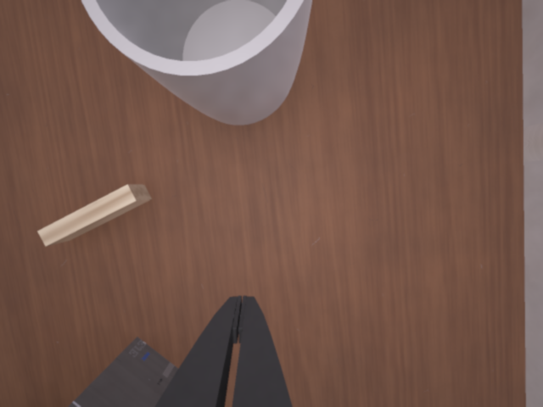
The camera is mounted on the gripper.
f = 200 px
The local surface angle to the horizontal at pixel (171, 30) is 85 degrees.
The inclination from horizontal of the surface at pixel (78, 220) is 0 degrees.
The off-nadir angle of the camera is 6 degrees.
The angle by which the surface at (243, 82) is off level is 89 degrees.
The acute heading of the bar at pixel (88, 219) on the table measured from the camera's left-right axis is 25 degrees.
